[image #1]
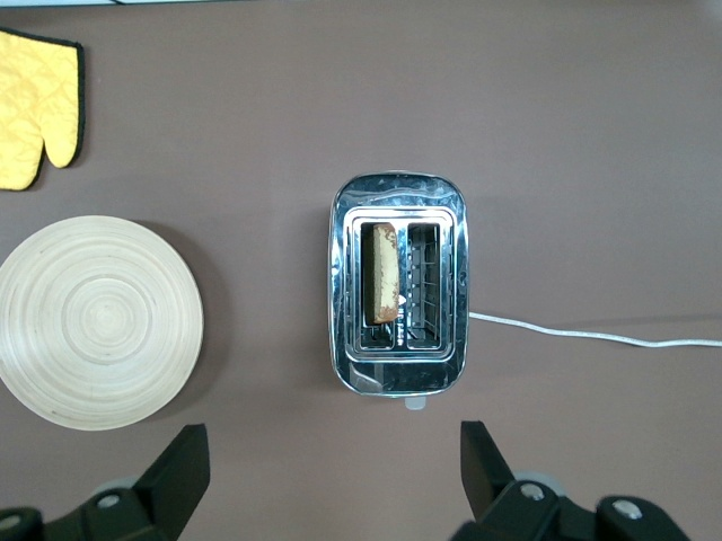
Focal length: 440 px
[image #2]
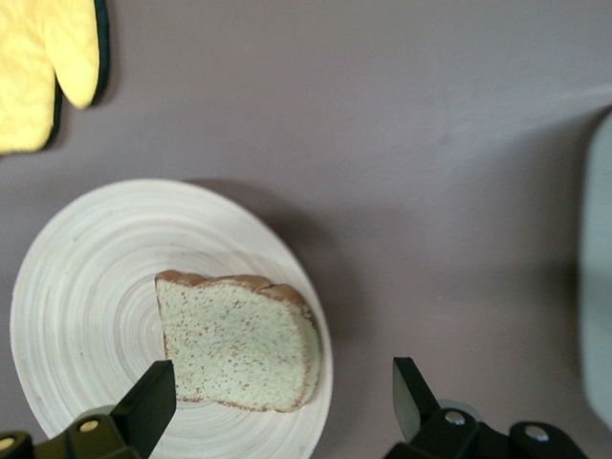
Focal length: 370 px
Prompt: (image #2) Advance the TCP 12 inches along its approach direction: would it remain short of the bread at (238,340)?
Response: no

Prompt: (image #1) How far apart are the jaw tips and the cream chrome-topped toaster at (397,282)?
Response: 11.0 inches

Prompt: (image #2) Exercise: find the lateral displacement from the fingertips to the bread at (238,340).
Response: left: 1.7 inches

